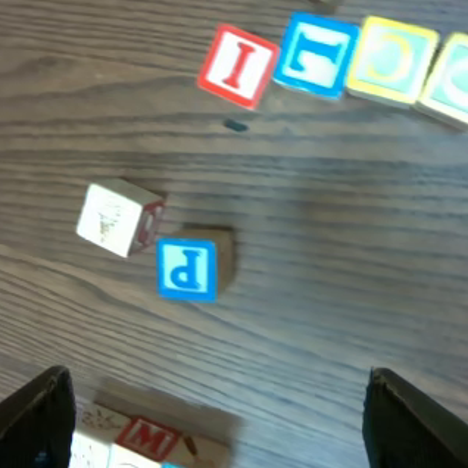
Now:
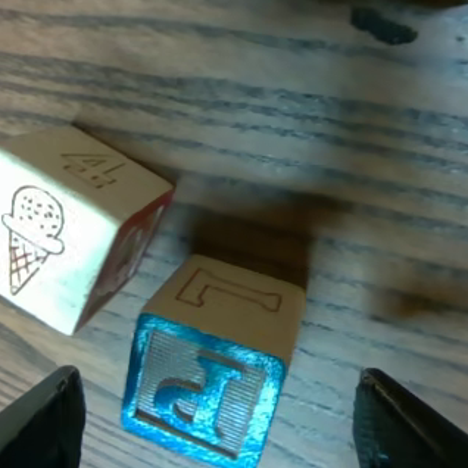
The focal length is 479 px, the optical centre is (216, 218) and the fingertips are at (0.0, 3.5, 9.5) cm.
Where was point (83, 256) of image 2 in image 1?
[129, 221]
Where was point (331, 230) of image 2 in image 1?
[232, 208]
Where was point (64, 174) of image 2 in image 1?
[120, 191]
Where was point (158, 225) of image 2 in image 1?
[160, 216]
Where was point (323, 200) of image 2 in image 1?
[227, 196]
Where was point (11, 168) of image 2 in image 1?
[102, 190]
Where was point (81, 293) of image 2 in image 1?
[129, 237]
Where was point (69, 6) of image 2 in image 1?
[118, 130]
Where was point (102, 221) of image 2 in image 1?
[136, 205]
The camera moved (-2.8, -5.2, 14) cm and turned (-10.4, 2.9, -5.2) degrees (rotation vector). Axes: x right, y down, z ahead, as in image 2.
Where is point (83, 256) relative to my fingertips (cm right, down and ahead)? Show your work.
Same point in image 1: (129, 221)
Lens distortion: small
Corrected for the turn = (129, 221) rotated by (10.4, -2.9, 5.2) degrees = (106, 124)
Disparity in y = 124 − 256 = -132 px
Pixels from centre = 124 − 218 = -94 px
Depth = (focal length × move down − pixels from centre × move ahead) ÷ disparity = (479 × (-5.2) − (-94) × 14) ÷ (-132) = (-2490.8 − (-1316)) ÷ (-132) = -1174.8 ÷ (-132) = 8.9 cm
Right of the camera = (x − centre x) × depth ÷ focal length = (83 − 216) × 8.9 ÷ 479 = -2.5 cm
Down from the camera = (y − centre y) × depth ÷ focal length = (256 − 218) × 8.9 ÷ 479 = 0.7 cm
From the fingertips = (right, down, depth) − fingertips = (-2.5, 0.7, 8.9) − (0.0, 3.5, 9.5) = (-2.5, -2.8, -0.6) cm
Would the fingertips close on that exact spot? no
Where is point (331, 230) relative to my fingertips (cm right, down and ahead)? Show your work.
Same point in image 1: (232, 208)
Lens distortion: small
Corrected for the turn = (232, 208) rotated by (10.4, -2.9, 5.2) degrees = (213, 120)
Disparity in x = 213 − 331 = -118 px
Pixels from centre = 213 − 216 = -3 px
Depth = (focal length × move right − pixels from centre × move ahead) ÷ disparity = (479 × (-2.8) − (-3) × 14) ÷ (-118) = (-1341.2 − (-42)) ÷ (-118) = -1299.2 ÷ (-118) = 11.0 cm
Right of the camera = (x − centre x) × depth ÷ focal length = (331 − 216) × 11.0 ÷ 479 = 2.6 cm
Down from the camera = (y − centre y) × depth ÷ focal length = (230 − 218) × 11.0 ÷ 479 = 0.3 cm
From the fingertips = (right, down, depth) − fingertips = (2.6, 0.3, 11.0) − (0.0, 3.5, 9.5) = (2.6, -3.2, 1.5) cm
Would the fingertips close on that exact spot? no
